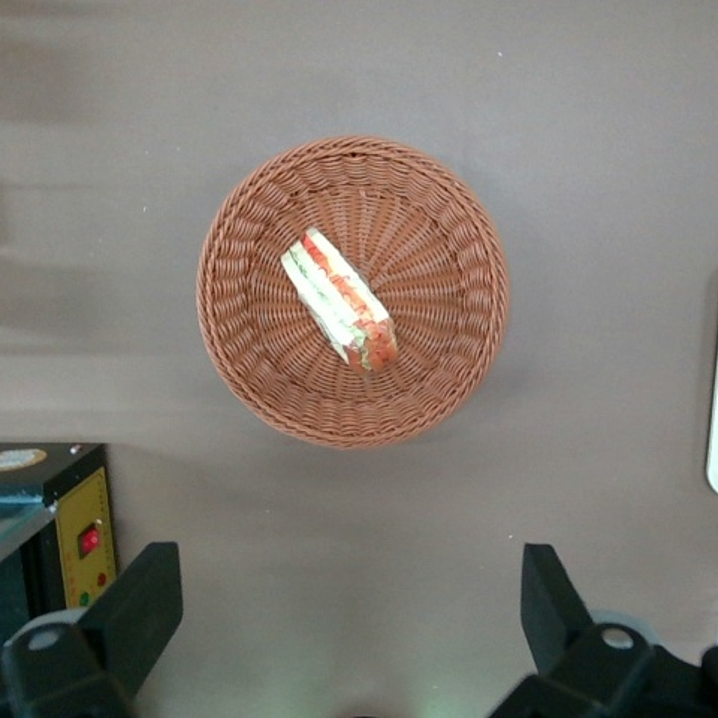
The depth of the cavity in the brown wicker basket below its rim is 43 mm.
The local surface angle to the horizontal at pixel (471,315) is 54 degrees.
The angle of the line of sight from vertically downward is 11 degrees.
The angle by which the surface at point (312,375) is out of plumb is 89 degrees.
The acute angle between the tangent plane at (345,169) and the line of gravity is 31 degrees.
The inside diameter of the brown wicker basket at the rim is 273 mm.
